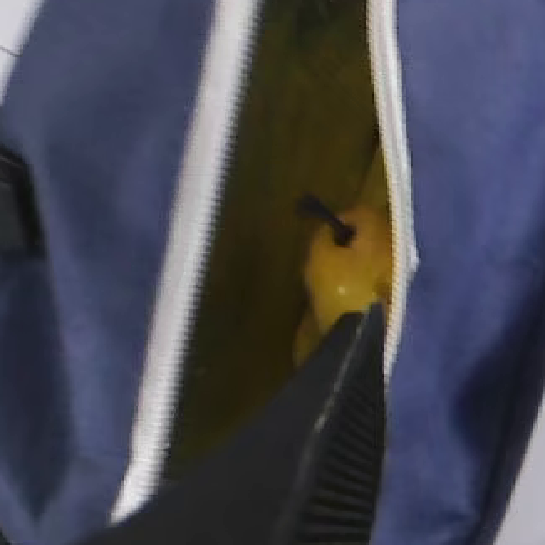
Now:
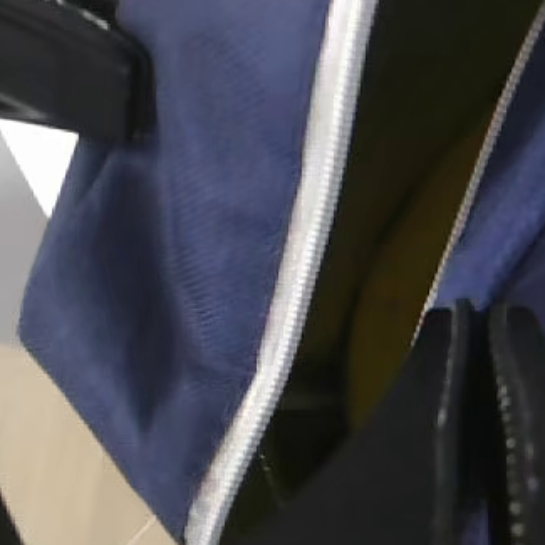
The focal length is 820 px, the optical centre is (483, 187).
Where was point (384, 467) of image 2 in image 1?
on the gripper
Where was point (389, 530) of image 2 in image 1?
on the gripper
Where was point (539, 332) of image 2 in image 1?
on the gripper
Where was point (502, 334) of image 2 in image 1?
on the gripper
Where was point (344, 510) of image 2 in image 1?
on the gripper
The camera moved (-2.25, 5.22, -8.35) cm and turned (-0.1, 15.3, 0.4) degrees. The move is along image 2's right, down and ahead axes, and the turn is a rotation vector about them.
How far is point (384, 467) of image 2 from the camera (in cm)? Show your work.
In image 1: it moves with the camera, so can't triangulate
Depth by eye ≈ 7.7 cm
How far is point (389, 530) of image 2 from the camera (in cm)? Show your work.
In image 1: it moves with the camera, so can't triangulate
Depth by eye ≈ 6.7 cm
